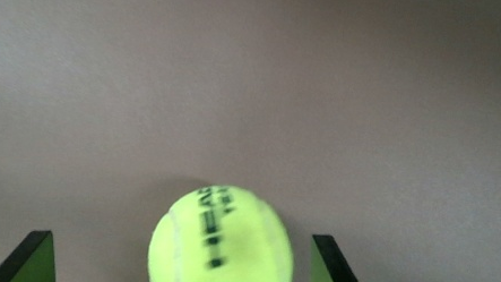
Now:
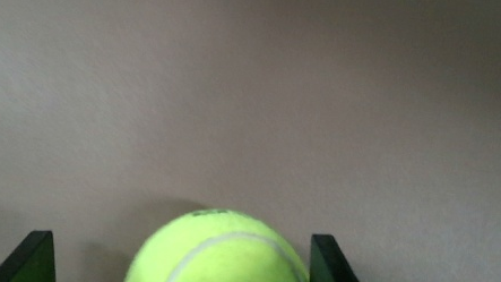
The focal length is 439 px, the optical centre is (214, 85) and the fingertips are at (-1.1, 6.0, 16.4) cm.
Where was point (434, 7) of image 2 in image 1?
[451, 5]
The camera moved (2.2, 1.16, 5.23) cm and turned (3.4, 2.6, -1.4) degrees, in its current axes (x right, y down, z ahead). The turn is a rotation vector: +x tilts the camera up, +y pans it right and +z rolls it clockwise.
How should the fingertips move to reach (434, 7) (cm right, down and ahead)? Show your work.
Same point in image 1: (451, 5)
Lens distortion: small
Corrected for the turn = (451, 5) rotated by (-3.4, -2.6, 1.4) degrees = (426, 39)
Parallax in y = 39 - 7 = 32 px
Pixels from centre = 39 - 85 = -46 px
Depth = (focal length · move down - pixels from centre · move ahead) / parallax = (439 · 1.16 - (-46) · 5.23) / 32 = (509.24 - (-240.58)) / 32 = 749.82 / 32 = 23.4 cm
Right of the camera ≈ 11.9 cm
Down from the camera ≈ -4.2 cm
Offset = (right, down, depth) - fingertips = (11.9, -4.2, 23.4) - (-1.1, 6.0, 16.4) = (13.0, -10.2, 7.0) cm
Between the fingers? no
